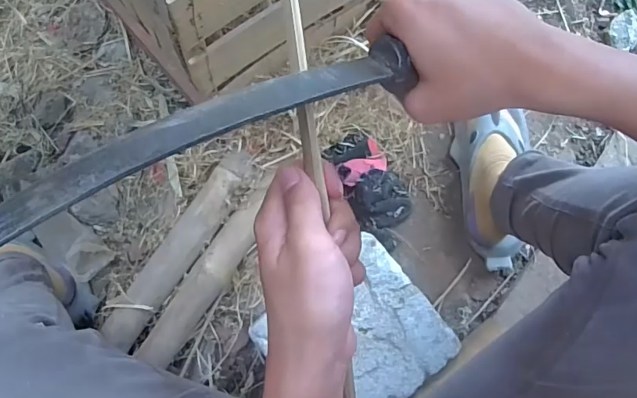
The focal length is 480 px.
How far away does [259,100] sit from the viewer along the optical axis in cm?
25.3

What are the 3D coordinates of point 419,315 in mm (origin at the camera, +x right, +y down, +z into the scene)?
(124, 141, 567)

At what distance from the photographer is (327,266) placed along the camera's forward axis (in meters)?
0.25

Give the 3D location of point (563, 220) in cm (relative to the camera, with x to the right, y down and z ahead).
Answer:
(21.6, 1.3, 38.9)

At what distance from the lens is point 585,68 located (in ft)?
0.73

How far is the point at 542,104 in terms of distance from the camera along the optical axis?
244 millimetres

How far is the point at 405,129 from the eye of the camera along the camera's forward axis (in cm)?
70.7

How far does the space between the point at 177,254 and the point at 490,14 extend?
499mm

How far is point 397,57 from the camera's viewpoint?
0.26m

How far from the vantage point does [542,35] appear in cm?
23.9

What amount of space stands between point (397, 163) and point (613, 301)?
1.501 ft

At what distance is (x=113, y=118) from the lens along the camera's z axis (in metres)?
0.71

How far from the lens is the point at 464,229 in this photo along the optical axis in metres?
0.70

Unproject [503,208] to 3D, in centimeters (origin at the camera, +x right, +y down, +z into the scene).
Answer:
(22.5, 0.7, 55.7)
